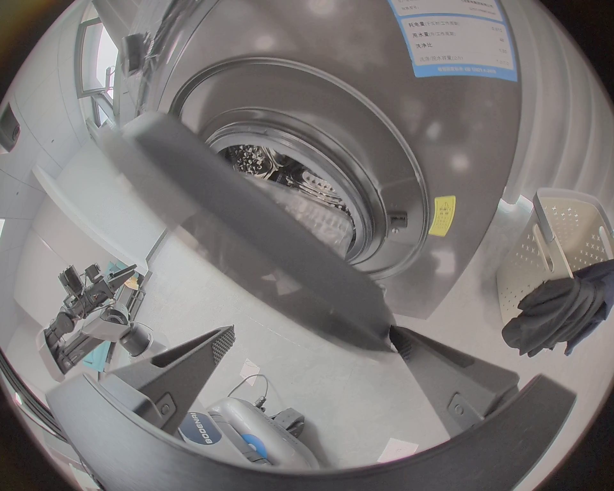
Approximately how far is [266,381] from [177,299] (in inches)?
48.02

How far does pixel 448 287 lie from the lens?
220mm

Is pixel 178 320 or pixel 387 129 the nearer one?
pixel 387 129

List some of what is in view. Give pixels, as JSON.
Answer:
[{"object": "cable", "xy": [238, 385]}, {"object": "steel drum", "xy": [281, 169]}]

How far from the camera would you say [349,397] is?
409 millimetres

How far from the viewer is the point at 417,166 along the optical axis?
0.105 metres

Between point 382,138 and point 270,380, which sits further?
point 270,380

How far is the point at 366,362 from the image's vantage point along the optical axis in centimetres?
45.9

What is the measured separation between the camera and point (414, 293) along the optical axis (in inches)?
11.50

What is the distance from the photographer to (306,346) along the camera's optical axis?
1.898ft

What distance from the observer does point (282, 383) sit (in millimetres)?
523

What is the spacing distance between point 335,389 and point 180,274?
5.730 feet

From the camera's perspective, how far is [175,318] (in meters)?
1.086

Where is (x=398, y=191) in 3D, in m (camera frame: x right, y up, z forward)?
(0.082, 0.049, 0.136)

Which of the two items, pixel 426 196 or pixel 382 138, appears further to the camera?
pixel 426 196

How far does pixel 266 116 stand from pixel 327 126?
0.057 meters

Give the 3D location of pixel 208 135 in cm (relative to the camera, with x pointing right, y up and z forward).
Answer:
(-12.4, 13.9, 16.8)

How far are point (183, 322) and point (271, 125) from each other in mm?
1433
